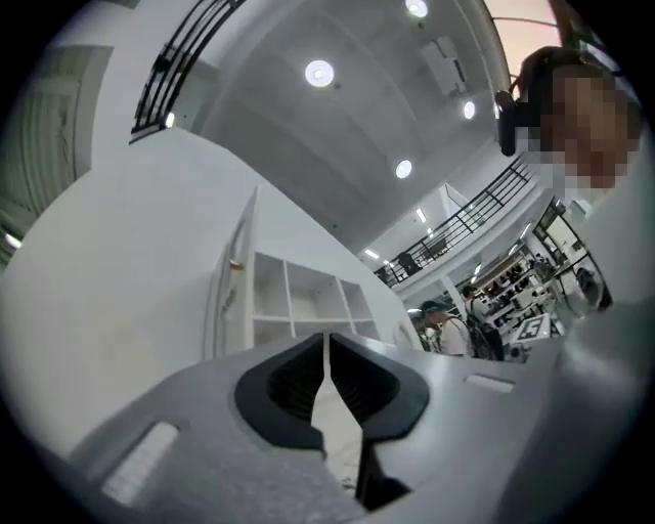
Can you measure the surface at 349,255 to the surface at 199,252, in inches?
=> 73.4 inches or so.
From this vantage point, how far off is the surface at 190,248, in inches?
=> It's about 26.7 inches away.
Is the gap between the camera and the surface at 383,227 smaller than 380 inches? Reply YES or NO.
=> YES.
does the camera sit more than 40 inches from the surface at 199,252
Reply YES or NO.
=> NO.
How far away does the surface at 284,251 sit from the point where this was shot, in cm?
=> Close to 126.2 centimetres.
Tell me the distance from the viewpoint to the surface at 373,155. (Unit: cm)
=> It's roughly 433.6 centimetres from the lens.
